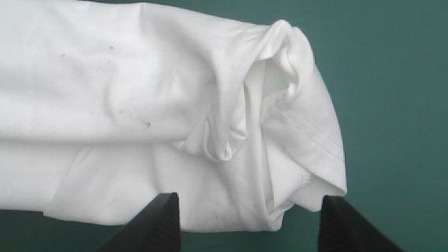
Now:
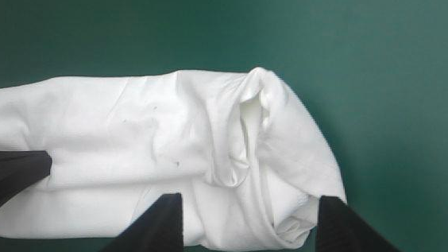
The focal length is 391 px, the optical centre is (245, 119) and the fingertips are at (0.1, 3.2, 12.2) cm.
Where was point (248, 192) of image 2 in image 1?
[242, 168]
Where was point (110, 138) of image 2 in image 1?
[31, 77]
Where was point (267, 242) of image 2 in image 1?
[253, 224]
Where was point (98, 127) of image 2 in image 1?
[10, 59]
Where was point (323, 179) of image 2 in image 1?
[330, 159]
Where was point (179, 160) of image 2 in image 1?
[152, 121]
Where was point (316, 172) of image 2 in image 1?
[326, 152]
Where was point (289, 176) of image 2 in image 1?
[299, 153]
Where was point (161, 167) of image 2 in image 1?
[122, 127]
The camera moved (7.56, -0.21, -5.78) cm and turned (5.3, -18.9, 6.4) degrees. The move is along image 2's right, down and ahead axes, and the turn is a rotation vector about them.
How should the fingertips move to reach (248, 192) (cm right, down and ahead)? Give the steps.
Match in image 1: (242, 168)
Lens distortion: small
Without the rotation = (242, 168) rotated by (-5.3, 18.9, -6.4) degrees = (385, 202)
Parallax in x = 385 − 248 = 137 px
Pixels from centre = 385 − 245 = 140 px
Depth = (focal length × move right − pixels from centre × move ahead) / parallax = (391 × 7.56 − 140 × (-5.78)) / 137 = (2955.96 − (-809.2)) / 137 = 3765.16 / 137 = 27.5 cm
Right of the camera = (x − centre x) × depth / focal length = (248 − 245) × 27.5 / 391 = 0.2 cm
Down from the camera = (y − centre y) × depth / focal length = (192 − 119) × 27.5 / 391 = 5.1 cm
From the fingertips = (right, down, depth) − fingertips = (0.2, 5.1, 27.5) − (0.1, 3.2, 12.2) = (0.1, 1.9, 15.3) cm
Between the fingers? no
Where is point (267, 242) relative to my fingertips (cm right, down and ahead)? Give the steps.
Match in image 1: (253, 224)
Lens distortion: small
Without the rotation = (253, 224) rotated by (-5.3, 18.9, -6.4) degrees = (406, 264)
Parallax in x = 406 − 267 = 139 px
Pixels from centre = 406 − 245 = 161 px
Depth = (focal length × move right − pixels from centre × move ahead) / parallax = (391 × 7.56 − 161 × (-5.78)) / 139 = (2955.96 − (-930.58)) / 139 = 3886.54 / 139 = 28.0 cm
Right of the camera = (x − centre x) × depth / focal length = (267 − 245) × 28.0 / 391 = 1.6 cm
Down from the camera = (y − centre y) × depth / focal length = (242 − 119) × 28.0 / 391 = 8.8 cm
From the fingertips = (right, down, depth) − fingertips = (1.6, 8.8, 28.0) − (0.1, 3.2, 12.2) = (1.5, 5.6, 15.8) cm
Between the fingers? no
